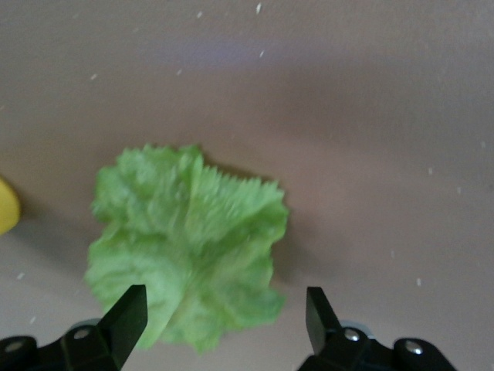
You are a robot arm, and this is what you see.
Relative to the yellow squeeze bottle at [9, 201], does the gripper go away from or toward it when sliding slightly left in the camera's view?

toward

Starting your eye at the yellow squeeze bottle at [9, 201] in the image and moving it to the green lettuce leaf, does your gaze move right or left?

right

